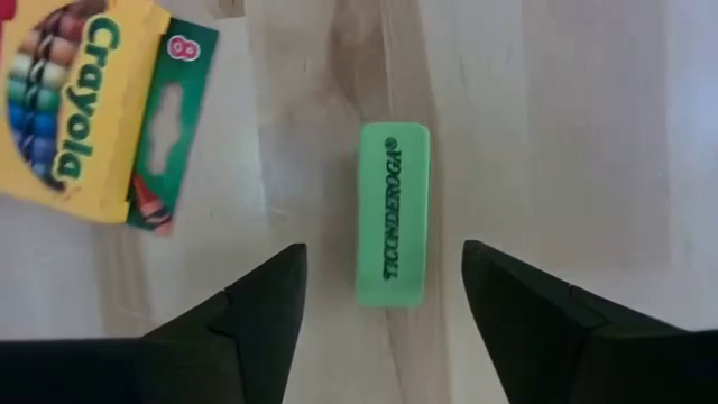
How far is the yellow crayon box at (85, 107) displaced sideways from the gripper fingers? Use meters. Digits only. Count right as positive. -0.094
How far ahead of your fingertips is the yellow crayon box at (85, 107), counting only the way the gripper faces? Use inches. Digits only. 0.7
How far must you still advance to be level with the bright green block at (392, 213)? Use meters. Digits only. 0.007
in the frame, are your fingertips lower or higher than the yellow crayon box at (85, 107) lower
